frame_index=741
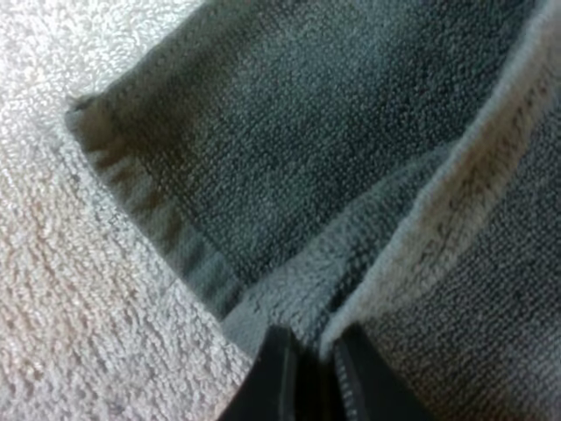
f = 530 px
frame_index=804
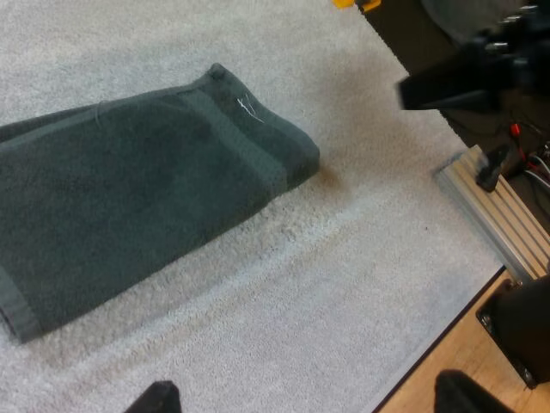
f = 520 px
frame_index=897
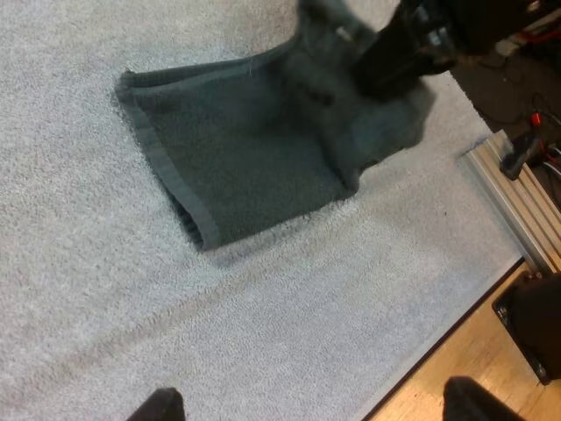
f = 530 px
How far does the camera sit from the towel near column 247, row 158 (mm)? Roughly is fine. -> From where the picture was taken, the towel near column 247, row 158 is about 420 mm away.
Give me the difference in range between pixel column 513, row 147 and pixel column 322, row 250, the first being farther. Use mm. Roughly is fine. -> Subtracting the depth of pixel column 322, row 250 from that of pixel column 513, row 147 gives 160 mm.
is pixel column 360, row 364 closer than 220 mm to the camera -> no
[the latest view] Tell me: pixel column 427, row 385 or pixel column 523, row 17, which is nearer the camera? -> Of pixel column 427, row 385 and pixel column 523, row 17, the one in front from the camera's view is pixel column 523, row 17.
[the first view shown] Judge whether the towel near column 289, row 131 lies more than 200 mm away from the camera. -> no
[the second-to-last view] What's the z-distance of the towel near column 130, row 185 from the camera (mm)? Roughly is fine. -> The towel near column 130, row 185 appears at a camera distance of 392 mm.
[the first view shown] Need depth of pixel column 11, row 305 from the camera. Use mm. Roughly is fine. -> The estimated depth of pixel column 11, row 305 from the camera is 136 mm.
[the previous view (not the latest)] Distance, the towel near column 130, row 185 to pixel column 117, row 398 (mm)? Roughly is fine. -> The real-world distance between the towel near column 130, row 185 and pixel column 117, row 398 is approximately 151 mm.
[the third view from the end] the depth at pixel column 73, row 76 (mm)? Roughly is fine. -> The distance between the lens and pixel column 73, row 76 is 144 mm.
